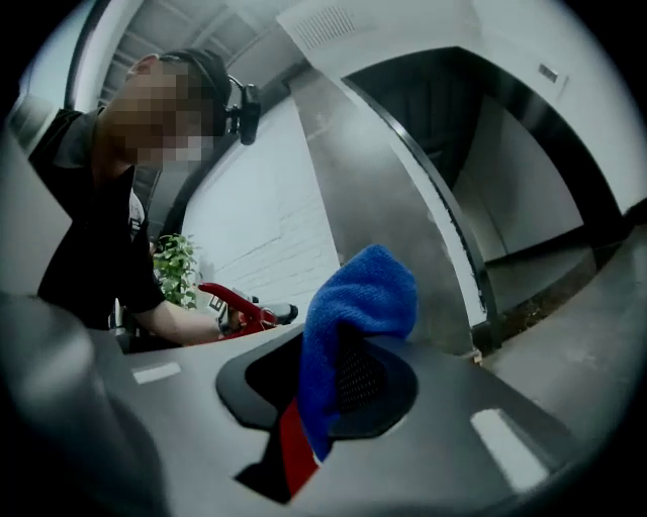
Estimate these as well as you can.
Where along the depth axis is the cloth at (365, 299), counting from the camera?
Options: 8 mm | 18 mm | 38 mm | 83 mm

83 mm

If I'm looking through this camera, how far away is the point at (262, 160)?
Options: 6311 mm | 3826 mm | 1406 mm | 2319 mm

1406 mm

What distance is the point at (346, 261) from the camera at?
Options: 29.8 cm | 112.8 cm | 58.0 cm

58.0 cm

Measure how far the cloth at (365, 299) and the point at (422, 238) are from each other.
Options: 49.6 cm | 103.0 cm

49.6 cm

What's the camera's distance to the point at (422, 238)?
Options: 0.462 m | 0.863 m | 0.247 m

0.462 m

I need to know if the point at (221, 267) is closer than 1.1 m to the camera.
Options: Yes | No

No

